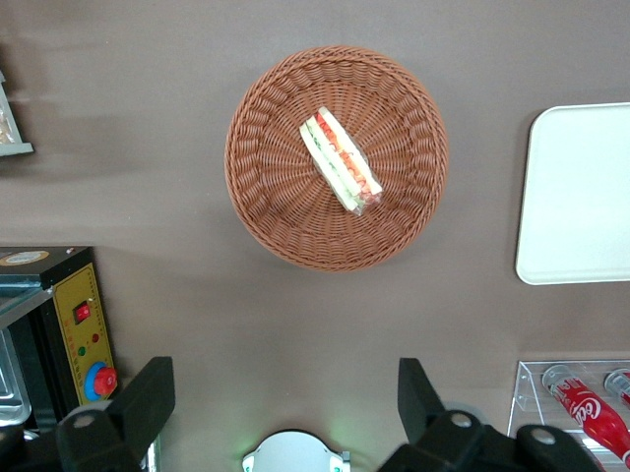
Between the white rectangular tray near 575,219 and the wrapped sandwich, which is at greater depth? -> The white rectangular tray
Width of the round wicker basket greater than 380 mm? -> No
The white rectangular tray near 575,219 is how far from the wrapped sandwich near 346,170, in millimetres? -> Approx. 376 mm
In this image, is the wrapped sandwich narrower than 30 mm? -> No
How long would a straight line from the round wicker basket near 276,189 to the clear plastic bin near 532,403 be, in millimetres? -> Approx. 580 mm
